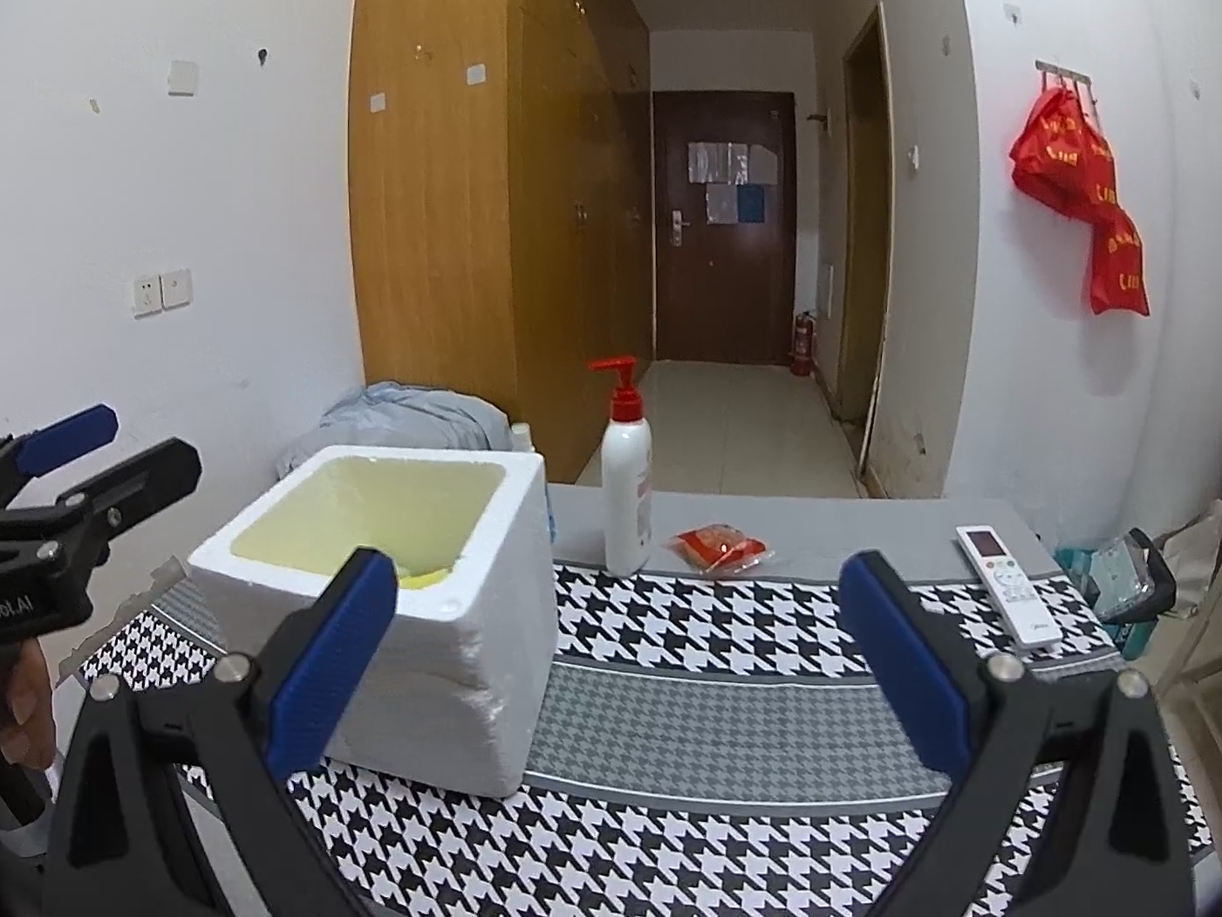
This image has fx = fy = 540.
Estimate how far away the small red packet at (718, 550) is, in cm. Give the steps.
True size ≈ 7.5 cm
Endpoints: (683, 559), (760, 540)
Apparent size = sqrt((760 - 683)^2 + (559 - 540)^2) = 79 px
Distance from the camera = focal length * true size / apparent size = 540 * 7.5 / 79 = 51.3 cm
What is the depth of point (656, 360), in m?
4.050
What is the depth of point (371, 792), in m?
0.243
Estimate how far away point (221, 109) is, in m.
0.928
